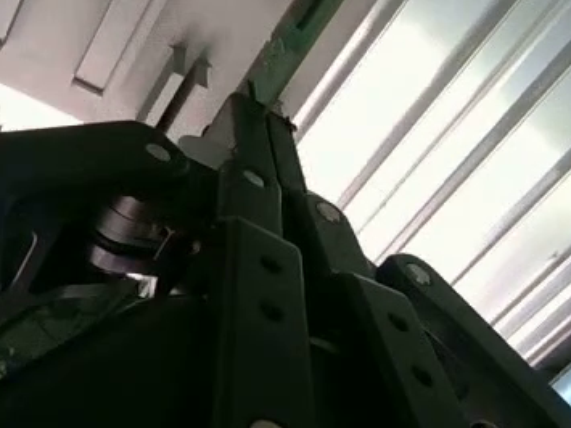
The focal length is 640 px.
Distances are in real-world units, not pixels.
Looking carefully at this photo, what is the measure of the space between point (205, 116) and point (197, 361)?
19.8cm

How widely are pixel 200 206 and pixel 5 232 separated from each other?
0.04m

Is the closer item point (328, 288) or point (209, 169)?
point (328, 288)

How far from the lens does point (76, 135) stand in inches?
4.19

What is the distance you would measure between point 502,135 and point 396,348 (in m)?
0.23

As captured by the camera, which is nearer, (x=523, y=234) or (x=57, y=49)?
(x=57, y=49)

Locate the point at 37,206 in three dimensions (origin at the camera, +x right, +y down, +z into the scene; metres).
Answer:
(-0.037, -0.001, 0.091)

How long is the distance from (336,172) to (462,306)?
182 mm

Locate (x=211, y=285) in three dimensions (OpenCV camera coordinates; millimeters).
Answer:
(-11, 10, 92)

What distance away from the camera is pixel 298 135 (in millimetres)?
291

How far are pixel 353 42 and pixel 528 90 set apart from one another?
0.271ft

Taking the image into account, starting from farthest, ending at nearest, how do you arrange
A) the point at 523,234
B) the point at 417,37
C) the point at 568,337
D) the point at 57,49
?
the point at 568,337, the point at 523,234, the point at 417,37, the point at 57,49

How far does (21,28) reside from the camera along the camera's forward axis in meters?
0.24

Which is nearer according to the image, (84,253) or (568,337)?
(84,253)

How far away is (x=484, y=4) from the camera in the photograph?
26.3 centimetres

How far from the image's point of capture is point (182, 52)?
24.9cm

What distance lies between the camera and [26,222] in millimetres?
91

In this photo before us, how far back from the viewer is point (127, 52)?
23.8 centimetres

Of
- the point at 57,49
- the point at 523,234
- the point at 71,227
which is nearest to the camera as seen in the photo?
the point at 71,227

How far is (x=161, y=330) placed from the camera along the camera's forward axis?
0.08 metres

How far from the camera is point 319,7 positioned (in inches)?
6.52

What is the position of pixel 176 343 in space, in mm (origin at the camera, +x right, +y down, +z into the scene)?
(-14, 17, 83)

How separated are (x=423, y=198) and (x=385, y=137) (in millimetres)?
41
